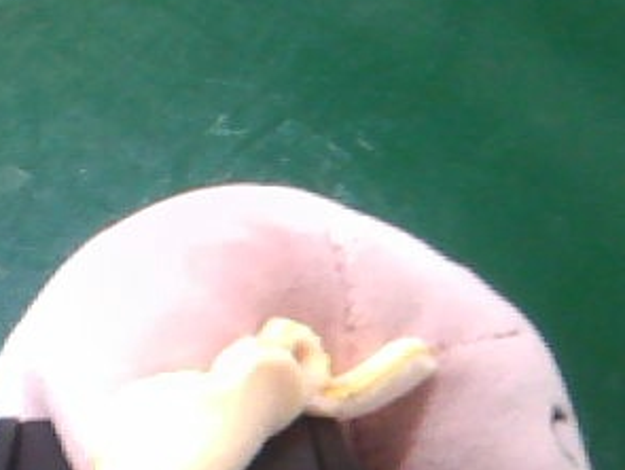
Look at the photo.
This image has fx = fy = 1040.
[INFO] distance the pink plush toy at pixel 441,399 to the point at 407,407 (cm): 0.4
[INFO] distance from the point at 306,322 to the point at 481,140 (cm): 12.6
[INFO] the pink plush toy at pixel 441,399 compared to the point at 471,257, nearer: pink plush toy at pixel 441,399
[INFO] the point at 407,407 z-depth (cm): 11.6
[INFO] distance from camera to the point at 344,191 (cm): 21.9
